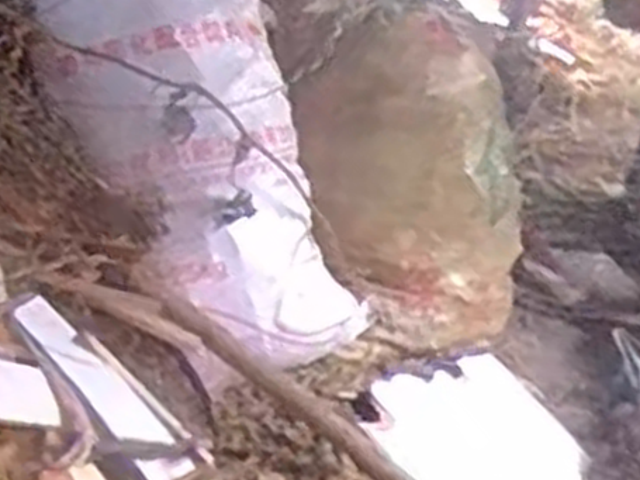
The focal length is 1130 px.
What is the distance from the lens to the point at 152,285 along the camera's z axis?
1437mm

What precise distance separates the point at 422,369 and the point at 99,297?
60.6 cm

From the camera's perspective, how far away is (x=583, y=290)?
7.095 ft

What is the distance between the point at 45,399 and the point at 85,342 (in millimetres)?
157

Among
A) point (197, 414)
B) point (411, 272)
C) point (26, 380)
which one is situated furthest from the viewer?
point (411, 272)

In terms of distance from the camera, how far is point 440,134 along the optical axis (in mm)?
1802

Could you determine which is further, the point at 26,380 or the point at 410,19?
the point at 410,19

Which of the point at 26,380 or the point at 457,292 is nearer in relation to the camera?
the point at 26,380

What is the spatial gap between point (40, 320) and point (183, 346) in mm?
195

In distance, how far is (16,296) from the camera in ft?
4.45

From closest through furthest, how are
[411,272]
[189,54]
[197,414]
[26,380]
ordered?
[26,380]
[197,414]
[189,54]
[411,272]

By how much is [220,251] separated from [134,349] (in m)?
0.17

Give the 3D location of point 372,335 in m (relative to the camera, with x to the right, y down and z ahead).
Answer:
(0.081, 0.149, 1.762)

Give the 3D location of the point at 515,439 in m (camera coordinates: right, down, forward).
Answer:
(0.279, 0.285, 1.625)

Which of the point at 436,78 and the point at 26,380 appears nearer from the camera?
the point at 26,380

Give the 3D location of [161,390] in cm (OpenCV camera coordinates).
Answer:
(-20.5, 19.4, 145.6)

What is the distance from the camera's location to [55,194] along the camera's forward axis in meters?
1.46

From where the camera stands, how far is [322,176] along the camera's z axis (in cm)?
181.1

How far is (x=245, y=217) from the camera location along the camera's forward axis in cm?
148.4

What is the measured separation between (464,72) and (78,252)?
75.8 centimetres

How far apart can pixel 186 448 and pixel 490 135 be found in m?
0.75

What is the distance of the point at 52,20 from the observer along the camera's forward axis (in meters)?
1.56

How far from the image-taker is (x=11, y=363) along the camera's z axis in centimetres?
120.3
